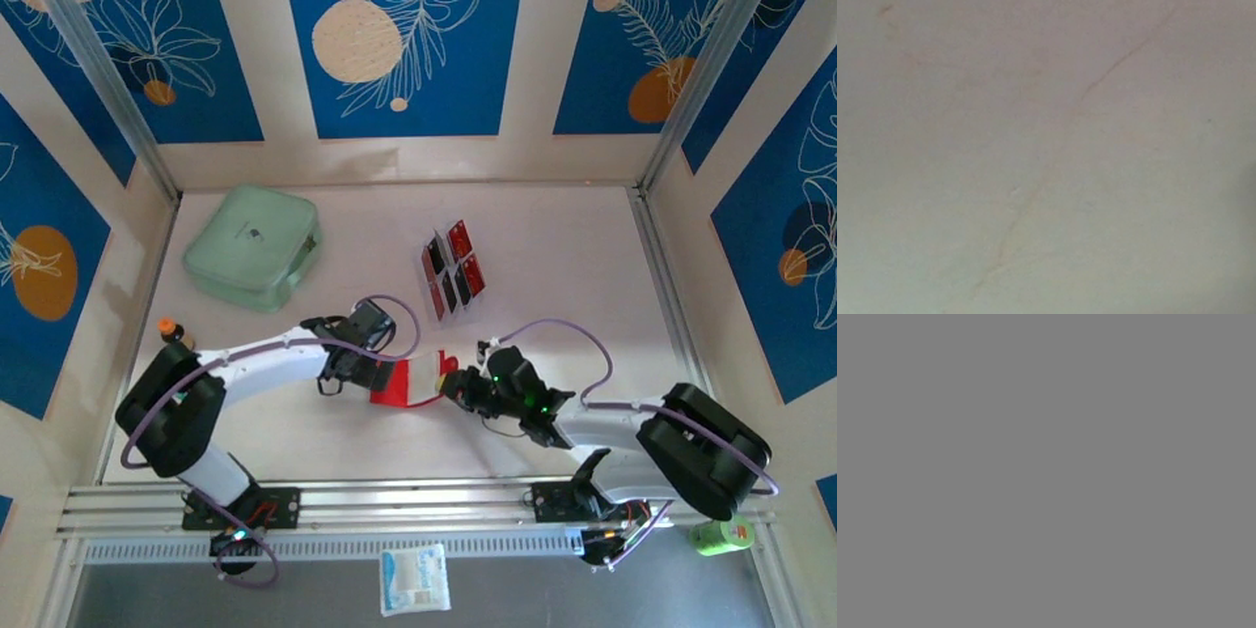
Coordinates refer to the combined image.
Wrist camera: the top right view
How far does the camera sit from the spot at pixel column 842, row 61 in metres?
0.134 m.
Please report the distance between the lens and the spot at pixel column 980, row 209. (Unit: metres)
0.132 m.
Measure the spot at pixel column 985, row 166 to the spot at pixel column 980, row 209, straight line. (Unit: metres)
0.009 m.
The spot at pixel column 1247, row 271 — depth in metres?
0.118 m.
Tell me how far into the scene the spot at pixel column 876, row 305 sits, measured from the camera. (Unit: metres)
0.142 m.
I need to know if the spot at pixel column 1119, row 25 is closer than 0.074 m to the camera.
Nope.
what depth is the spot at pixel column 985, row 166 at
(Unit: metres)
0.129 m.
